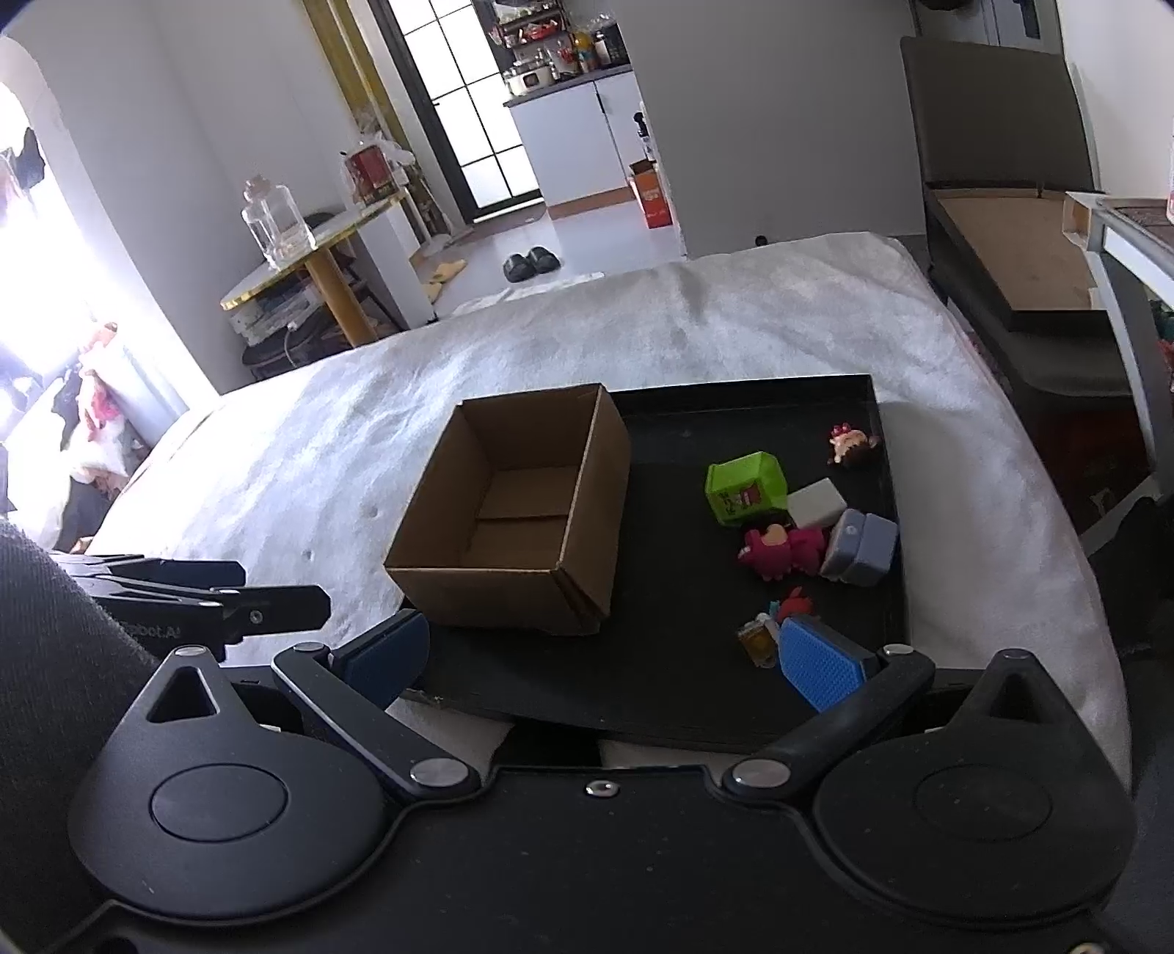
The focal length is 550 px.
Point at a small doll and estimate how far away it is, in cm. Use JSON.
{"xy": [851, 445], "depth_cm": 40.1}
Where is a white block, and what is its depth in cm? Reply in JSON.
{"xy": [815, 503], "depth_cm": 38.7}
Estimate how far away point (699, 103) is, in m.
1.272
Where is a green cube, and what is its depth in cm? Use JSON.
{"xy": [745, 489], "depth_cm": 37.9}
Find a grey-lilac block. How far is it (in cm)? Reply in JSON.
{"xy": [861, 546], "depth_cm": 33.0}
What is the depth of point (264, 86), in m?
1.268
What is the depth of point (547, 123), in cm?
229.9
